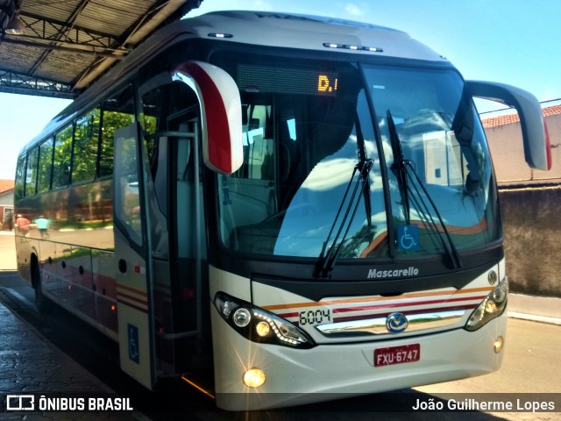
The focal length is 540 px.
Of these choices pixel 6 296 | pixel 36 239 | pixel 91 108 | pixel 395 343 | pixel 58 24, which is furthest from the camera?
pixel 58 24

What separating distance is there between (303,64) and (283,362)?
2.22 metres

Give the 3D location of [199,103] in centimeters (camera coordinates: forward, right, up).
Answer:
(377, -57, 74)

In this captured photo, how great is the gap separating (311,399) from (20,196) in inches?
377

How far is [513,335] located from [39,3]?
46.7 ft

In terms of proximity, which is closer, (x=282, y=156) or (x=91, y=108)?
(x=282, y=156)

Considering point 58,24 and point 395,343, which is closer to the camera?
point 395,343

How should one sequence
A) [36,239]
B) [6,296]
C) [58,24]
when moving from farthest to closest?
[58,24]
[6,296]
[36,239]

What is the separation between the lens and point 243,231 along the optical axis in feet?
12.5

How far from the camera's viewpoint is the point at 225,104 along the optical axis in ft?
11.1

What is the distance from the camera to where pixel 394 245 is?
13.1 ft

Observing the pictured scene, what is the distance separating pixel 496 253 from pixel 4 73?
2268 cm

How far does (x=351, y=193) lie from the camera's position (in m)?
3.97

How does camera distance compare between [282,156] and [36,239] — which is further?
[36,239]

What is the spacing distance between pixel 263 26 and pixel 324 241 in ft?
5.77

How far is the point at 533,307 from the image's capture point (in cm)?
953

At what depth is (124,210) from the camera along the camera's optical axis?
4832 mm

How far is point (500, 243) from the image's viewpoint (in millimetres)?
4480

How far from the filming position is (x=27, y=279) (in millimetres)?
10648

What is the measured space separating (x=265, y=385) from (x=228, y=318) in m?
0.51

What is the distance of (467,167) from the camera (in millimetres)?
4504

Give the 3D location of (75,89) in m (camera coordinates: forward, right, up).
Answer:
(23.08, -8.73, 5.18)

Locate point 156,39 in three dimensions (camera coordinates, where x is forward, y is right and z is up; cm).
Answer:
(479, -110, 151)
